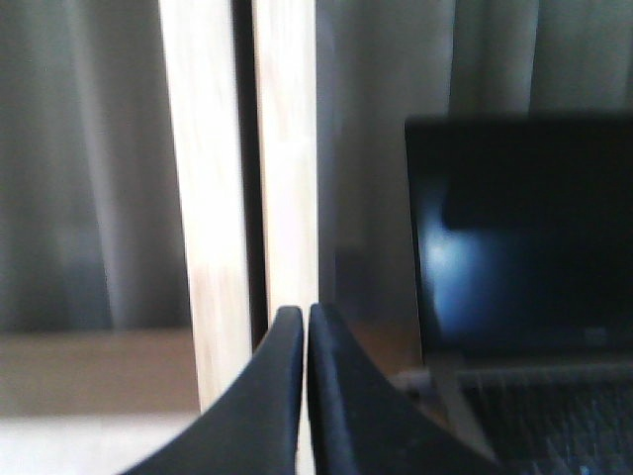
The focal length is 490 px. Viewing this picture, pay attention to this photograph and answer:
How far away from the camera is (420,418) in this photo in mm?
72

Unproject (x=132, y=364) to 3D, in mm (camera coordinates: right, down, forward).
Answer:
(-155, 135, 445)

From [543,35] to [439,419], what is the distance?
0.40 metres

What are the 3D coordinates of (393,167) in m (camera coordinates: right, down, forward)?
(0.097, -0.052, 0.521)

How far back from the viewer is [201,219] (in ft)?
0.61

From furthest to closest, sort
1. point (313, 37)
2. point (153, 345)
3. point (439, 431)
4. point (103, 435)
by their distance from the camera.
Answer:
point (153, 345)
point (103, 435)
point (313, 37)
point (439, 431)

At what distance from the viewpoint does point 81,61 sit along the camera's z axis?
1.636 ft

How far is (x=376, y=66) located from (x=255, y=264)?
1.167 feet

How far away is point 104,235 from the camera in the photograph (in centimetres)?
54.0

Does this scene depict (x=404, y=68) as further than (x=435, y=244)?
Yes

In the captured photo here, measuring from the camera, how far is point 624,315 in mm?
431

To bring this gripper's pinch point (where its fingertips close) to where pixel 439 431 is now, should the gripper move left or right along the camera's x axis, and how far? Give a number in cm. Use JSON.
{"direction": "right", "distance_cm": 1.9}

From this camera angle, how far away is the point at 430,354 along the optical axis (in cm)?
42.4

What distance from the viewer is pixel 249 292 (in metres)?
0.20

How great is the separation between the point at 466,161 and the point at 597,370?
203 millimetres

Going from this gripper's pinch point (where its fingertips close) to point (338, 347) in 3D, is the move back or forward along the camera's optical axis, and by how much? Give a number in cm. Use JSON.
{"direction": "back", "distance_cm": 2.7}

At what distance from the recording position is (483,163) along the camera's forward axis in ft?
1.44

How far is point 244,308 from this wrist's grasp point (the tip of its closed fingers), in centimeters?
7.9

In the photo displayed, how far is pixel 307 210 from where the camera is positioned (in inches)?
7.25

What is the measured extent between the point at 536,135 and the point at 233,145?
35.6 cm

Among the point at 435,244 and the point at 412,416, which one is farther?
the point at 435,244

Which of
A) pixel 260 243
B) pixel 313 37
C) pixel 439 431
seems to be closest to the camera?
pixel 439 431

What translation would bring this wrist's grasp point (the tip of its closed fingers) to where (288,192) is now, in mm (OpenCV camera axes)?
(-6, -39, 62)

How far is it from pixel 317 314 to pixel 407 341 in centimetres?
38.1

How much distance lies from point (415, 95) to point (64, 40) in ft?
1.19

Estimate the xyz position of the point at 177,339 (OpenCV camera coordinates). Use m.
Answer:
(-0.126, 0.124, 0.492)

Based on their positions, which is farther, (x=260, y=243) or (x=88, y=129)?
(x=88, y=129)
